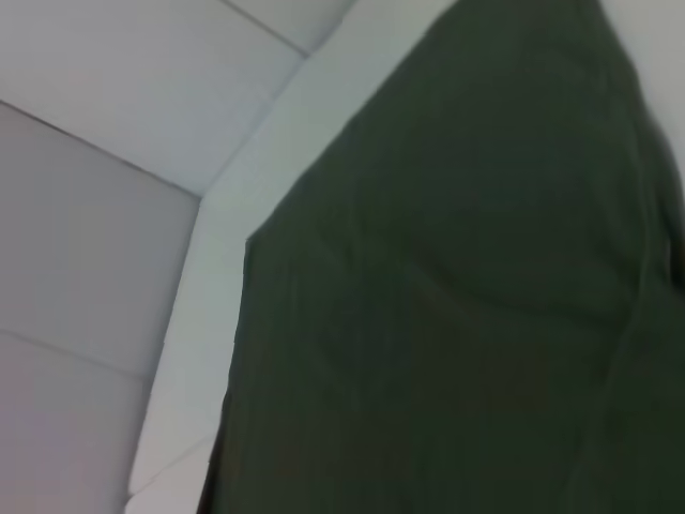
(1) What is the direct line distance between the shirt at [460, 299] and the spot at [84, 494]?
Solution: Estimated: 27.5 in.
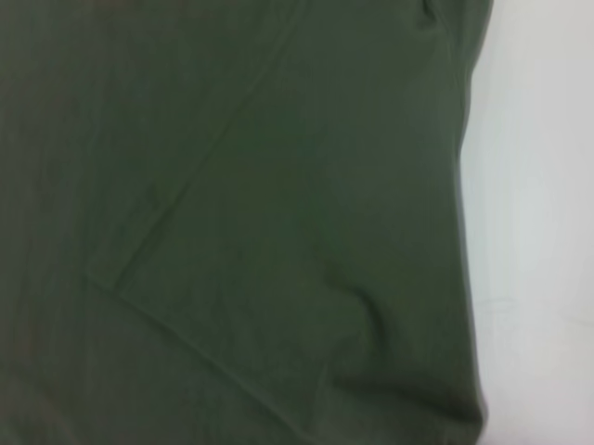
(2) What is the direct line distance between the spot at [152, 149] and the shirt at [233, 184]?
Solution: Estimated: 2.2 in.
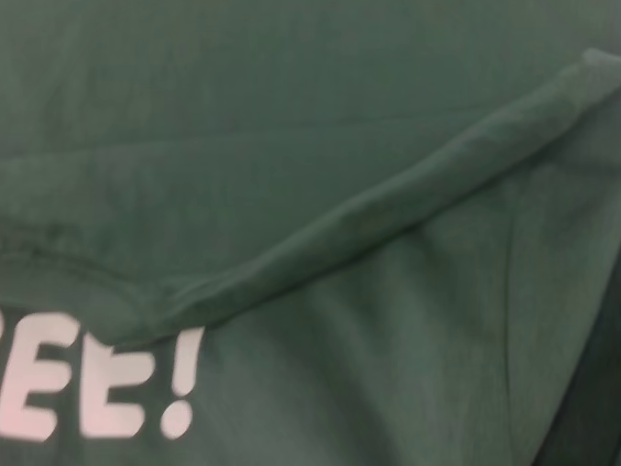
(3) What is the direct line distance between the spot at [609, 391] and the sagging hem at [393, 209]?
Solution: Estimated: 3.7 in.
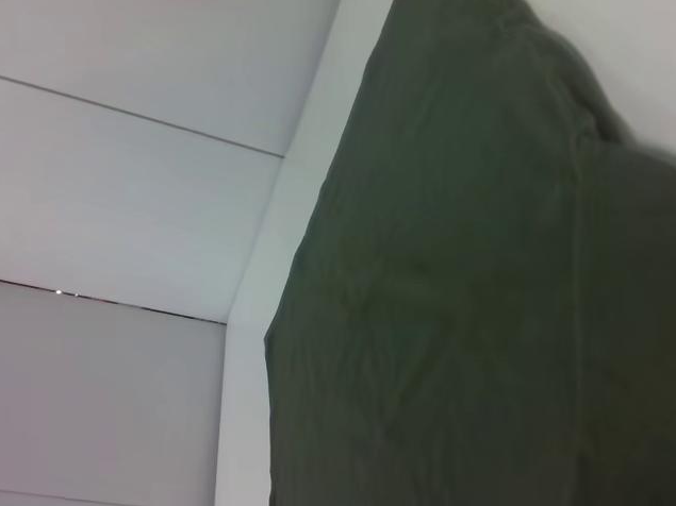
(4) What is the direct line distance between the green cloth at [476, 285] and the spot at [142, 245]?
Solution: Estimated: 34.6 in.
